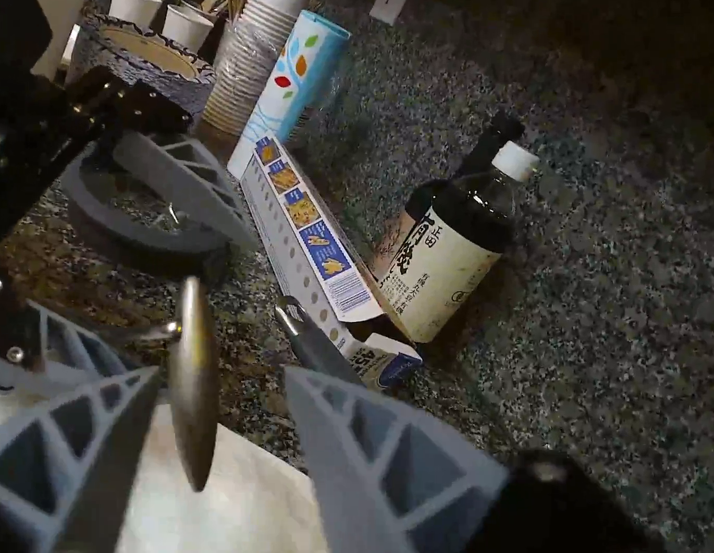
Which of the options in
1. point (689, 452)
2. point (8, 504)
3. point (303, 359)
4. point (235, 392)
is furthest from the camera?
point (689, 452)

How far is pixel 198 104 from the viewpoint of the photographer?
0.564m

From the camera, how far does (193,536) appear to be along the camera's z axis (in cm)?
18.8

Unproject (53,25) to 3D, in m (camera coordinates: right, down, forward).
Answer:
(-0.275, -0.237, 0.401)

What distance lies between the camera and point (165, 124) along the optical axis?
0.687 ft

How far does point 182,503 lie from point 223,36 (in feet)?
2.961

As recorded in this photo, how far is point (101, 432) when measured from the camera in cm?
8.0

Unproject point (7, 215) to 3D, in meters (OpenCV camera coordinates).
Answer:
(-0.122, -0.021, 0.155)

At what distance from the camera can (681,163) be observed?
399 millimetres

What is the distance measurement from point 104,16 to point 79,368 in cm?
57.1

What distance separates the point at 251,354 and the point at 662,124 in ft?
1.206

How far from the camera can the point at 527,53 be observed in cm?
52.5

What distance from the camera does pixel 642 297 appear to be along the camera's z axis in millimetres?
411

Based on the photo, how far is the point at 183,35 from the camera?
0.792 m

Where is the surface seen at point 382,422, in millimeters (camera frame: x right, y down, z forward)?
(5, 26, 94)

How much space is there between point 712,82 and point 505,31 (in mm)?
231

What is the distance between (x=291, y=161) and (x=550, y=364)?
306 mm

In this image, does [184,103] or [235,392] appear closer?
[235,392]

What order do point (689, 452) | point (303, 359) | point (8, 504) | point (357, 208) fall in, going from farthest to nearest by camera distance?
1. point (357, 208)
2. point (689, 452)
3. point (303, 359)
4. point (8, 504)

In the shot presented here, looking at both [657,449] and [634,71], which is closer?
[657,449]

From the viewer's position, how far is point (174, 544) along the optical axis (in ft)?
0.596

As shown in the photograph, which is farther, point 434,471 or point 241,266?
point 241,266

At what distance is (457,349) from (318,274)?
199mm
